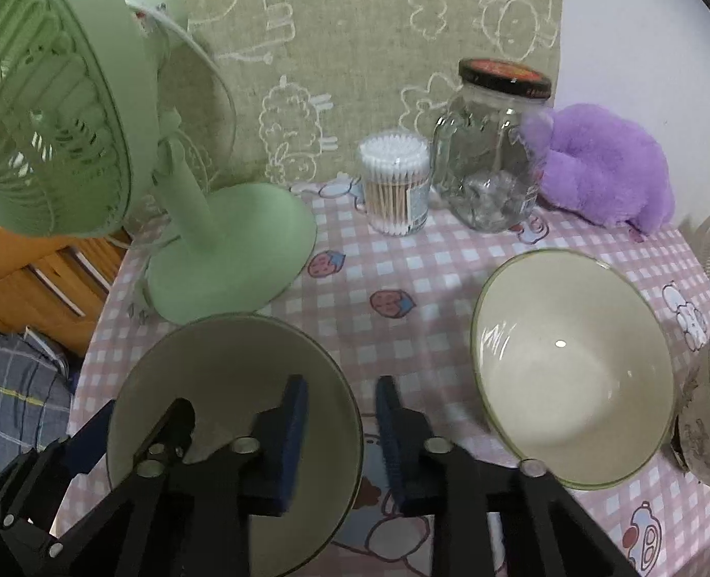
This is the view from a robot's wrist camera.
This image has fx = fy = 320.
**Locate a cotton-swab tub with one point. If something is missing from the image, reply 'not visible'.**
396,185

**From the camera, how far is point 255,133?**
0.287 m

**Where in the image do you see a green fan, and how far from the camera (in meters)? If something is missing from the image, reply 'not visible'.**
230,252, 0.249 m

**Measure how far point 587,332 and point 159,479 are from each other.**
0.214 m

